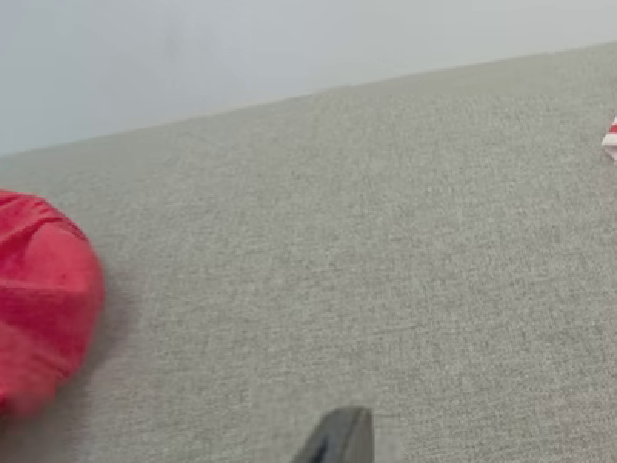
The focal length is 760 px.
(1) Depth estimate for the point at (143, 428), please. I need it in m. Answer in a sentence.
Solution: From the lens, the point at (143, 428) is about 0.223 m away.
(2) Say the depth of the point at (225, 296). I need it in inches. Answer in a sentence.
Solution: From where the picture was taken, the point at (225, 296) is about 10.5 in away.
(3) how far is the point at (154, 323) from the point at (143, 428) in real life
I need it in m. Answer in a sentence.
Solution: The straight-line distance between the point at (143, 428) and the point at (154, 323) is 0.048 m.
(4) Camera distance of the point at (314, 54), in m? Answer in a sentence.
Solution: From the lens, the point at (314, 54) is about 0.627 m away.
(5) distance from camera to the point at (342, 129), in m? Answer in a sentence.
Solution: The range from the camera to the point at (342, 129) is 0.373 m.
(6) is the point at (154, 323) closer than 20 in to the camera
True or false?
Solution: true
